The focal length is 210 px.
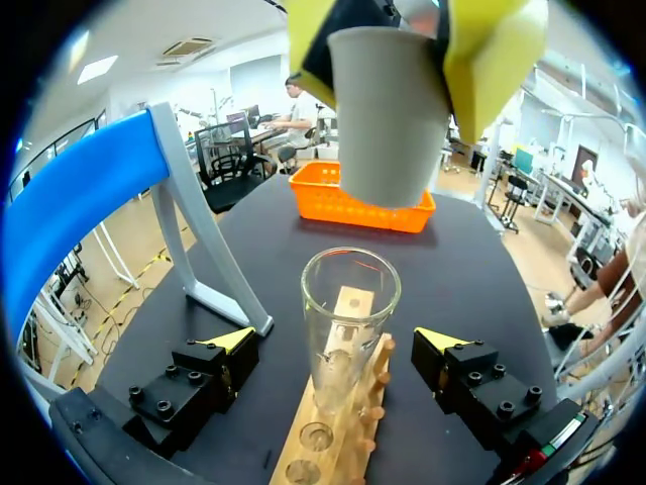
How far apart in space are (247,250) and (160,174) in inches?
10.36

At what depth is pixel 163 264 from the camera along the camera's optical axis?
1.422 m

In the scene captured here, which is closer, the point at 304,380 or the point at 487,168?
the point at 304,380

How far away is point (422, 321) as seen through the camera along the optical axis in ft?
0.856

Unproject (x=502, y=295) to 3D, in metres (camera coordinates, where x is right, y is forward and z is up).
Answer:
(0.300, 0.287, -0.078)

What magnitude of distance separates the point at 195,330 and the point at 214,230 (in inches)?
6.87

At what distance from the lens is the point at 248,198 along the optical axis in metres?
0.533

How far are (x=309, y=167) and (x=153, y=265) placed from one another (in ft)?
5.952

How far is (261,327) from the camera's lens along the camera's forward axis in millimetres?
232

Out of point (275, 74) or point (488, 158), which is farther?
point (275, 74)

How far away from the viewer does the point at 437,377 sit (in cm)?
7.4

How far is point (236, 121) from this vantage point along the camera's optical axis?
139.6 cm

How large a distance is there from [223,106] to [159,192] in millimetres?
3324

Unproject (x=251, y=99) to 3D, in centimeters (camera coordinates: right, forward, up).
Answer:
(-214.5, 432.7, 403.9)

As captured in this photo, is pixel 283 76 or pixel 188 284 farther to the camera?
pixel 283 76

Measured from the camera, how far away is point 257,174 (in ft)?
5.174

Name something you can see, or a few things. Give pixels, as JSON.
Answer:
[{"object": "grey stopper", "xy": [389, 112]}, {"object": "clear glass test tube", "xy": [348, 314]}, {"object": "wooden rack", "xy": [337, 445]}]

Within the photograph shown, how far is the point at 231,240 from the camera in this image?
38.8 cm
